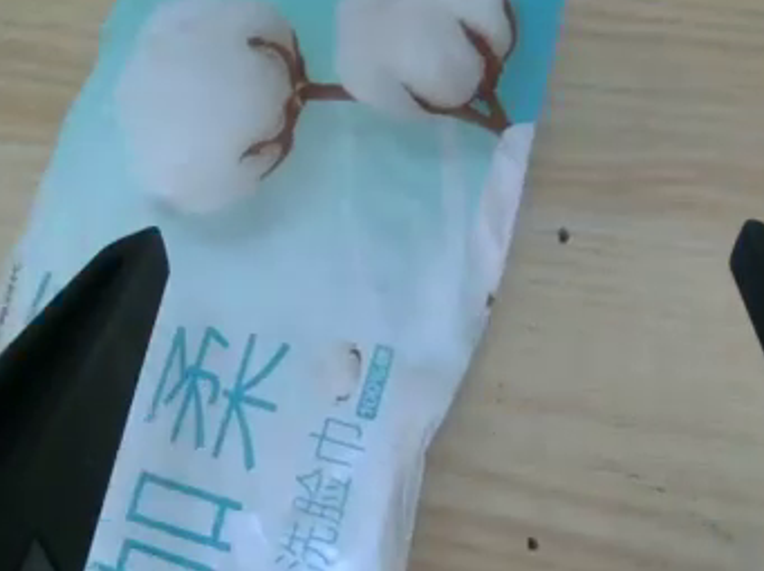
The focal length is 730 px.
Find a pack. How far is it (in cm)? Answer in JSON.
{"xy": [292, 328], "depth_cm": 14.7}
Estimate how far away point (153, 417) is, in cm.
14.6
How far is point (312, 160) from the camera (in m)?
0.154
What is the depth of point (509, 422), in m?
0.205
